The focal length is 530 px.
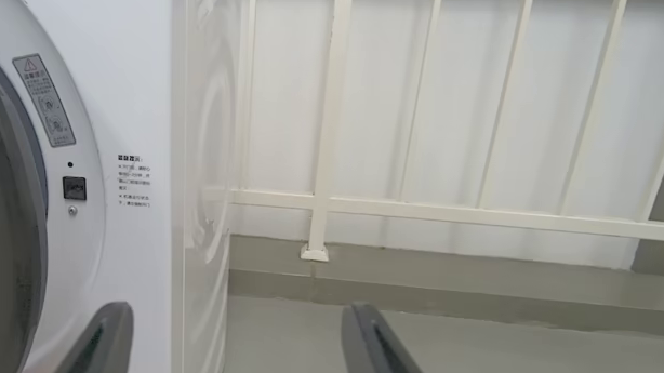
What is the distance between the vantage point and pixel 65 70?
1.385 feet

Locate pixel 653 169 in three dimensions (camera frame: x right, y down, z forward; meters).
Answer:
(0.748, -0.036, 1.428)

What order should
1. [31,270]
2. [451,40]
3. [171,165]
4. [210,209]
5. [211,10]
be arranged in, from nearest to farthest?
1. [31,270]
2. [171,165]
3. [211,10]
4. [210,209]
5. [451,40]

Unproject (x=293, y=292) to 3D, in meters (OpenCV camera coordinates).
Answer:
(-0.091, 0.251, 1.253)

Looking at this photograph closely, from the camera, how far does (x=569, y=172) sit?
4.475 ft

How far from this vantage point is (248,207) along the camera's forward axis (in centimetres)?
136.5

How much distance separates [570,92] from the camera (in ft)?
4.466

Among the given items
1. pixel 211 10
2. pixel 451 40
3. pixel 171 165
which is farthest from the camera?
pixel 451 40

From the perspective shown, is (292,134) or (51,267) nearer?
(51,267)

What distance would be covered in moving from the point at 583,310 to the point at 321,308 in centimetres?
59.7

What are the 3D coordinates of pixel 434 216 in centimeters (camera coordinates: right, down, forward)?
(23.1, 7.4, 131.7)

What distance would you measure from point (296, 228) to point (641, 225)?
0.811 metres

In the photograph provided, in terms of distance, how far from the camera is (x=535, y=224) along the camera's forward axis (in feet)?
4.451

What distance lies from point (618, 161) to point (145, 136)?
1.283 meters

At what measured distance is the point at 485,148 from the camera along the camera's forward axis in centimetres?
137.6

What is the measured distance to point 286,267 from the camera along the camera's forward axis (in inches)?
50.04

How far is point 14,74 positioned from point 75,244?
16.4 cm

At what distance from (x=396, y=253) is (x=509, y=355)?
38.9 centimetres

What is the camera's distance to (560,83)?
1.356 meters

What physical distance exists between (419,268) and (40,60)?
3.617 feet

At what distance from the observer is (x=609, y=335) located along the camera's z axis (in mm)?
1284

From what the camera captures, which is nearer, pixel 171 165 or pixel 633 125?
pixel 171 165

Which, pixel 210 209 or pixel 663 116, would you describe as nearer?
pixel 210 209
